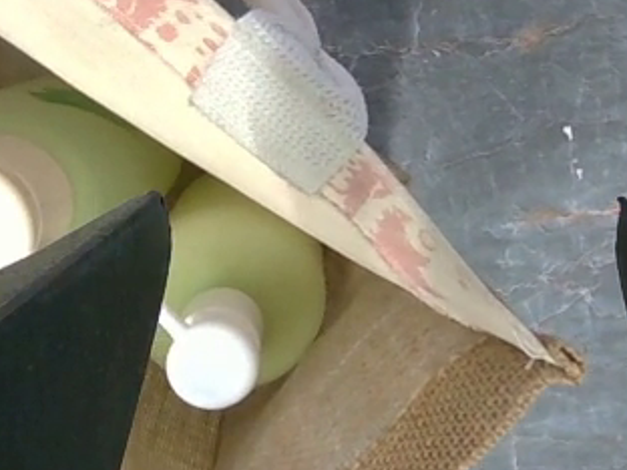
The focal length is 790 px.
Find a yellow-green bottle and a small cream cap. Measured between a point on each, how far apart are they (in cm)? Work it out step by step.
Yellow-green bottle: pixel (242, 320), depth ≈ 26.9 cm
Small cream cap: pixel (214, 356), depth ≈ 25.5 cm
Difference across the image ≈ 1.1 cm
Depth difference = 26.9 − 25.5 = 1.4 cm
Straight-line distance = √(difference across the image² + depth difference²) = √(1.1² + 1.4²) = 1.8 cm
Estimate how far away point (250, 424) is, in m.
0.276
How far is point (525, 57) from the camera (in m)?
0.425
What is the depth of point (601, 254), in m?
0.448
